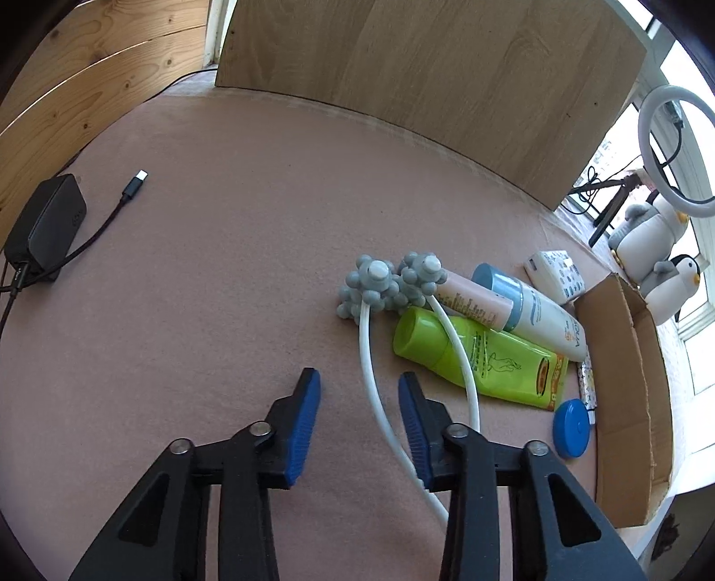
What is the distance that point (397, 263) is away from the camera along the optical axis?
0.635 ft

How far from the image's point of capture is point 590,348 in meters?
0.219

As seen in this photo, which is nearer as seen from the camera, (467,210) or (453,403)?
(453,403)

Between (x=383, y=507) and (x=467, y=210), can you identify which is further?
(x=467, y=210)

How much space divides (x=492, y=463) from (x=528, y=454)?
0.048 ft

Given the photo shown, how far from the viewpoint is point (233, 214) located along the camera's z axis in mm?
170

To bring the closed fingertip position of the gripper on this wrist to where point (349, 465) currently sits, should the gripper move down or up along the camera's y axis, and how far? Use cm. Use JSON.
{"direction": "down", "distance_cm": 4.6}

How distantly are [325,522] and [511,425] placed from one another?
0.136m

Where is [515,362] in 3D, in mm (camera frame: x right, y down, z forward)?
(107, 40, 165)

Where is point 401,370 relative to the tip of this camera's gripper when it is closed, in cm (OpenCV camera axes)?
(2.5, 0.4, 2.4)

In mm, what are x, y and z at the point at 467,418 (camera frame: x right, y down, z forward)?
(68, 71, 153)

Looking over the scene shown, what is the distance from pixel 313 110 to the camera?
0.283 meters

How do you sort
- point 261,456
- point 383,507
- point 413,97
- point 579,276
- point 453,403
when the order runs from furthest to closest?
point 413,97 > point 579,276 > point 453,403 > point 383,507 > point 261,456

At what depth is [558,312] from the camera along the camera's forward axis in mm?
191

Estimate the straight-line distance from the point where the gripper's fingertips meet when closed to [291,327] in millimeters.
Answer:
45

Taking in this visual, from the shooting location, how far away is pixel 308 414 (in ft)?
0.325

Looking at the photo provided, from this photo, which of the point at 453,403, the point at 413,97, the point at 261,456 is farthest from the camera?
the point at 413,97

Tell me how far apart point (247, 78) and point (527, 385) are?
47.7 centimetres

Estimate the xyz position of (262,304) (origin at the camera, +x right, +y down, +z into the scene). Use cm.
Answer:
(-5.4, 0.0, 14.8)

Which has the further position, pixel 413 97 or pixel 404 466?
pixel 413 97

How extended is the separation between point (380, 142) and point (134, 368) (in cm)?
31.5

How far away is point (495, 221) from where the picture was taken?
276 mm

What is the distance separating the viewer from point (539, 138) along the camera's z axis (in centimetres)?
29.9

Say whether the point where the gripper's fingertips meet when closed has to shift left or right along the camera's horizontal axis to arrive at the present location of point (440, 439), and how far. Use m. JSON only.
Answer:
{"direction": "right", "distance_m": 0.026}

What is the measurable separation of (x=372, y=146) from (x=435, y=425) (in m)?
0.284

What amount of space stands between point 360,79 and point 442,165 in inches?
6.38

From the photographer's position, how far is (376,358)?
154 mm
